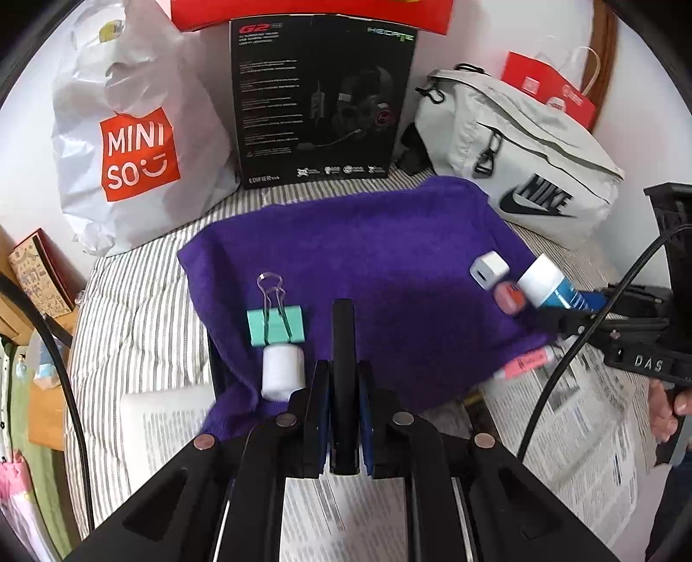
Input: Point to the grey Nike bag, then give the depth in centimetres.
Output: (x=523, y=173), 26.4 cm
